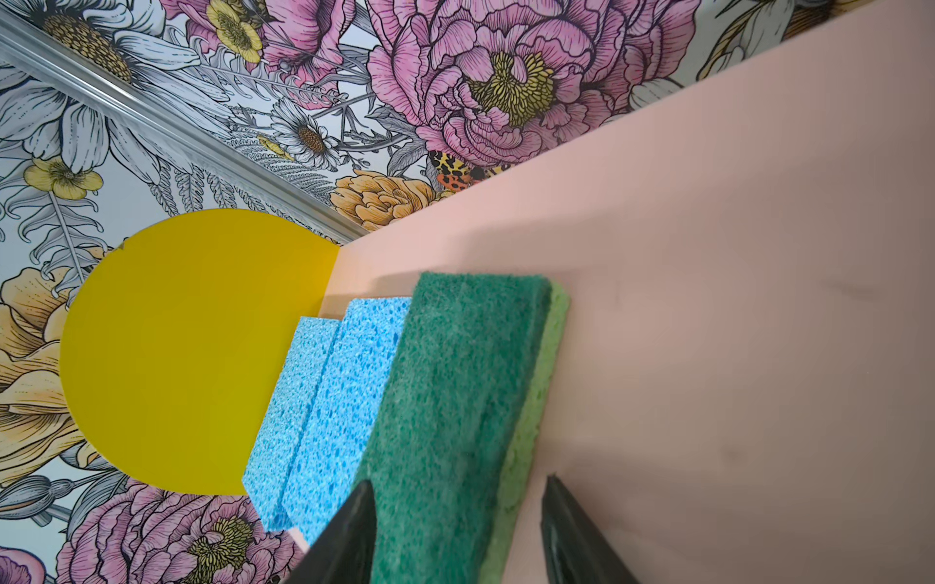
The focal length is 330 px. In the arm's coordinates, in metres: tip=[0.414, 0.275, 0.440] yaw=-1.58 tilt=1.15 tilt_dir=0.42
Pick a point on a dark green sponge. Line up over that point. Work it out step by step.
Dark green sponge: pixel (455, 394)
Where the gripper would land: (466, 496)
Gap right in the picture ≈ -0.003 m
Gap up in the picture ≈ 0.029 m
Picture right, in the arm's axes = (cos(yaw), sin(yaw)) = (cos(-1.58), sin(-1.58)) = (-0.009, -1.000)
Picture up, in the arm's axes = (-sin(yaw), cos(yaw)) = (1.000, -0.009)
Move = gap right × picture right + gap up × picture up = -0.003 × (-0.009, -1.000) + 0.029 × (1.000, -0.009) = (0.029, 0.003) m
Target = tip + move = (0.414, 0.275) + (0.029, 0.003) = (0.443, 0.278) m
Distance to move = √(0.029² + 0.003²) = 0.029 m
Lined up already (within 0.02 m)? 0.029 ≥ 0.02, so no
